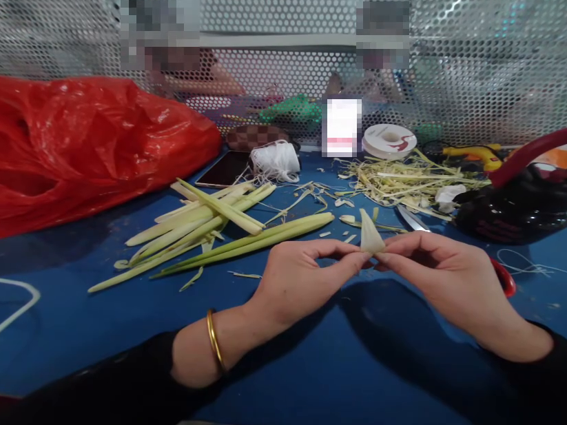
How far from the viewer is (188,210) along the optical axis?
0.362 metres

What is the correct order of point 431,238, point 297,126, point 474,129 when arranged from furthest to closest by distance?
point 297,126 > point 474,129 > point 431,238

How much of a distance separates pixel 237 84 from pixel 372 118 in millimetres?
756

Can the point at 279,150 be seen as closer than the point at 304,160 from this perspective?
Yes

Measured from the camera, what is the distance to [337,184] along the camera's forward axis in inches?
16.43

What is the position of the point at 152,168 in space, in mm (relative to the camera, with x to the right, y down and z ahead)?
(-206, -93, 376)

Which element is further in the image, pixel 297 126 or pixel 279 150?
pixel 297 126

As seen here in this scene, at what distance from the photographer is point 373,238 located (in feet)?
0.646

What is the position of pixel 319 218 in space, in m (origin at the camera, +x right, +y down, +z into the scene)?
(0.057, 0.013, 0.322)

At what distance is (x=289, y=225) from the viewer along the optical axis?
0.317m

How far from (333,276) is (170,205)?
0.357m

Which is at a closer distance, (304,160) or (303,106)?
(304,160)

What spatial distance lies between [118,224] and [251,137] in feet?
1.110

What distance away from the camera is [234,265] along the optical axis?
0.291 metres

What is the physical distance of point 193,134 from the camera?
16.85 inches

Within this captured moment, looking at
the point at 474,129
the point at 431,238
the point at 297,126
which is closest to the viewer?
the point at 431,238

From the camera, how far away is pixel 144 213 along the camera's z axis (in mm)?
403

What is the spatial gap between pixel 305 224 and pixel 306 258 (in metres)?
0.141

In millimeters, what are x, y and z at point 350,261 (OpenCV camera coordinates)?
(60, 57, 182)

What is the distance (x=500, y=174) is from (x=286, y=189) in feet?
1.052

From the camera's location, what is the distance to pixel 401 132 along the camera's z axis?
0.435 m

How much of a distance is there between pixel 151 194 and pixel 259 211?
217 mm

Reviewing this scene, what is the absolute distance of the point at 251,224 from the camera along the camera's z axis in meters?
0.312
